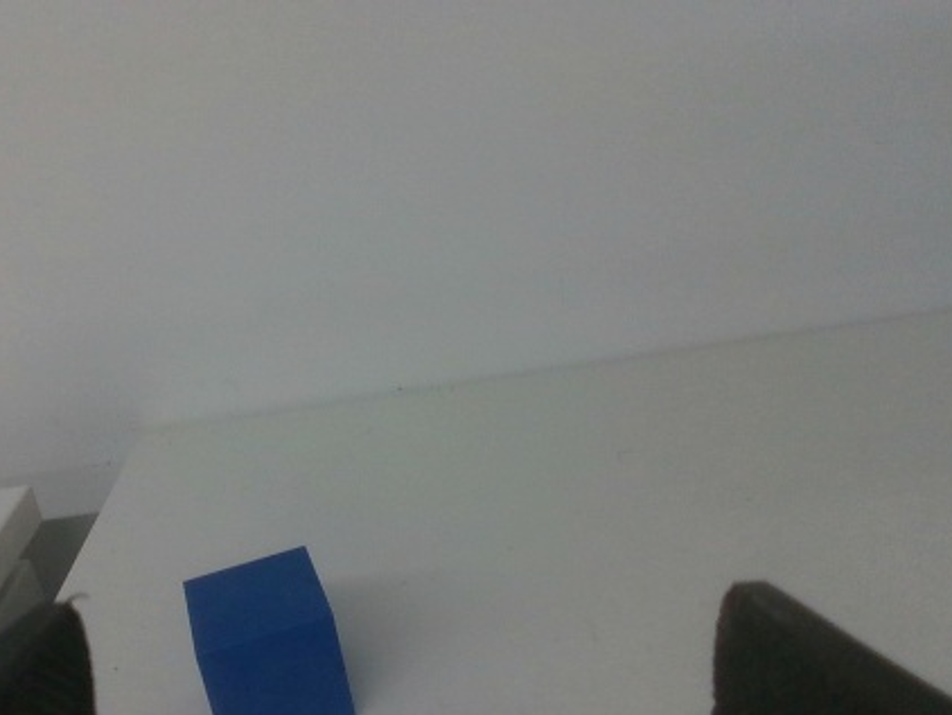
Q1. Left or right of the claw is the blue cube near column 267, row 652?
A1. left

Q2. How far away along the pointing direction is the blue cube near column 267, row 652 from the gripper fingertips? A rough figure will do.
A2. about 20 cm

